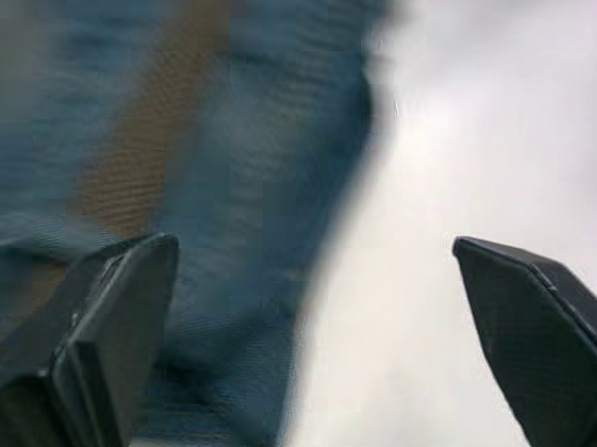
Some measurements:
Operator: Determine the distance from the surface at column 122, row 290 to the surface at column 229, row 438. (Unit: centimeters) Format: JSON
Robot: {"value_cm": 11.3}
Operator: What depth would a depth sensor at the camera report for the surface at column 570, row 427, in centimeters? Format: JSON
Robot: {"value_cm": 6.3}
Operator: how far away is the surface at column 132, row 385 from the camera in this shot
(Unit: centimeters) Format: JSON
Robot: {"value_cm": 6.9}
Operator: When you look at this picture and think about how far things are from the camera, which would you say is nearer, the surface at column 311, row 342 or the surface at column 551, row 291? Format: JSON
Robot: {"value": "surface at column 551, row 291"}
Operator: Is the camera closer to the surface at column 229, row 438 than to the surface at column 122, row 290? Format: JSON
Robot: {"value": false}
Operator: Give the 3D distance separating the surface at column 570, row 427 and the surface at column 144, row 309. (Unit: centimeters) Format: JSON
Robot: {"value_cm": 7.6}
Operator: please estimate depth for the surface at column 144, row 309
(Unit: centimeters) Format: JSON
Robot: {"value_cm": 7.6}
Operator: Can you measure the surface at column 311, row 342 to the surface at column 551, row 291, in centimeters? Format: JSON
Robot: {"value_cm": 11.9}
